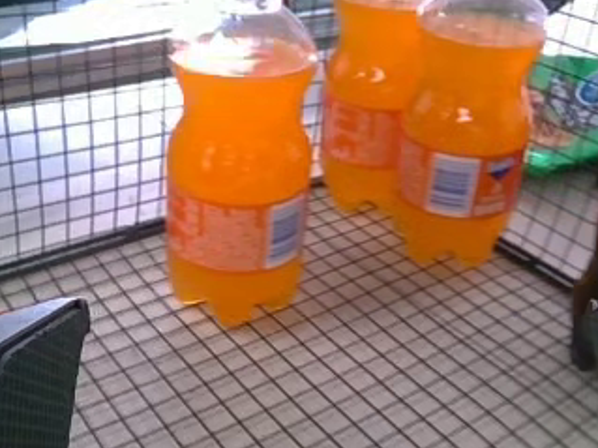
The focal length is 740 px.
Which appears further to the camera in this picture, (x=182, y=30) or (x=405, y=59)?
(x=405, y=59)

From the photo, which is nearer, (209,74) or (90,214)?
(209,74)

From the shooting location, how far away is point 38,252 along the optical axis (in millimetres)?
361

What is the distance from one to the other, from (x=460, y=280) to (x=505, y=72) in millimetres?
100

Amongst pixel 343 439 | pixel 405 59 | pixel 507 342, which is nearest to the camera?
pixel 343 439

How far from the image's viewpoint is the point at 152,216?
0.398 m

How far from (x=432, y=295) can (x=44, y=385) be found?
0.289 metres

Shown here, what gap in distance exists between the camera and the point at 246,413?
281mm

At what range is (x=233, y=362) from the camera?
0.306 metres

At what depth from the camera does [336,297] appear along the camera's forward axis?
1.148 feet

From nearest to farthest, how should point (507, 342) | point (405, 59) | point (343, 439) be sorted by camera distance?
point (343, 439) → point (507, 342) → point (405, 59)

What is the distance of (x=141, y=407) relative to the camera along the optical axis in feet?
0.921

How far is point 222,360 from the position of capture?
0.307 metres

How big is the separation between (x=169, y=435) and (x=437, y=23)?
0.693 feet

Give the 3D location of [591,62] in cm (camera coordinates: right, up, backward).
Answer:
(23.1, 12.6, -60.6)

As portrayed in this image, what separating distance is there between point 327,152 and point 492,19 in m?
0.120

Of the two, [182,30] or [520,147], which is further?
[520,147]

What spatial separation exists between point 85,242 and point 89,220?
21 millimetres

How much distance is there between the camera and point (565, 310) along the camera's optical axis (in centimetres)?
34.9

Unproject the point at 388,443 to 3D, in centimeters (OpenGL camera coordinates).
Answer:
(3.4, -8.2, -27.2)

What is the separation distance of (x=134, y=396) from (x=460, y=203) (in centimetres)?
17.8

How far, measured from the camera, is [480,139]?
1.140 feet

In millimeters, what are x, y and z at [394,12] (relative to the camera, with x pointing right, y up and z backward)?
(46, 102, -369)
